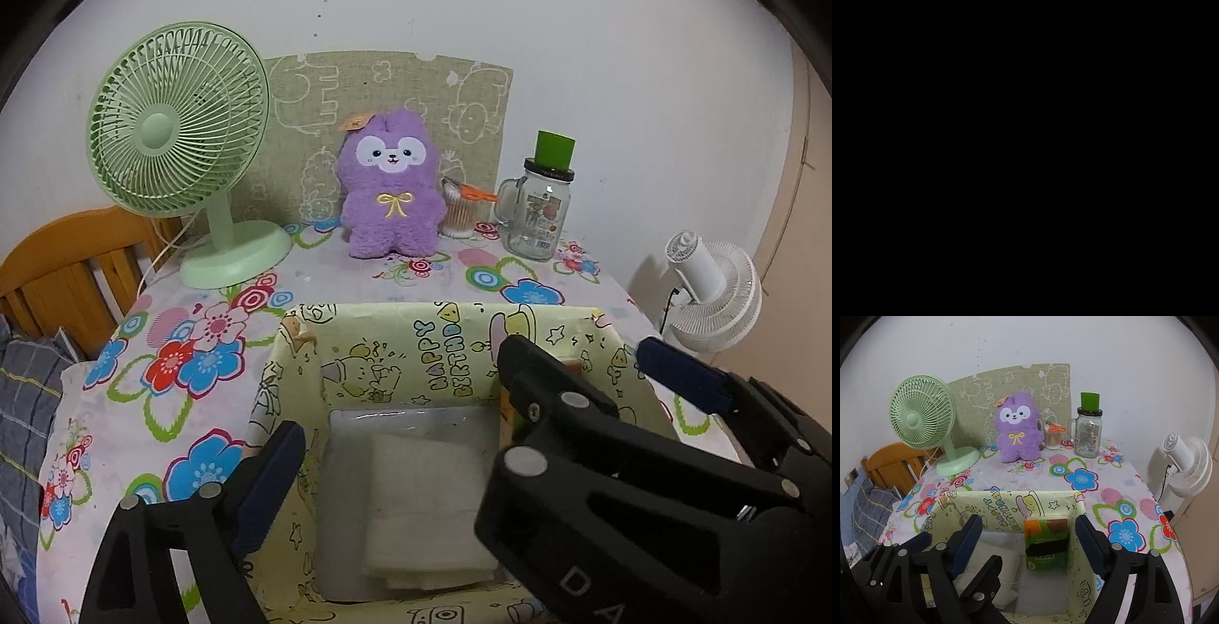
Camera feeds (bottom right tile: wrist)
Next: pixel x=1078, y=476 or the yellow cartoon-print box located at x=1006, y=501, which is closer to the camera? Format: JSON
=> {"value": "yellow cartoon-print box located at x=1006, y=501"}
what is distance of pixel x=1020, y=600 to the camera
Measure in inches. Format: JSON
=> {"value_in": 5.6}
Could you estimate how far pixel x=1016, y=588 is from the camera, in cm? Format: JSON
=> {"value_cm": 15.3}
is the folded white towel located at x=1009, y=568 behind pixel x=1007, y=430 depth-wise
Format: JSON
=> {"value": false}
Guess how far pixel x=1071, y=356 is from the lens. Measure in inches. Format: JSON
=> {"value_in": 13.2}
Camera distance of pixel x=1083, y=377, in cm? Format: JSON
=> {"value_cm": 37.7}
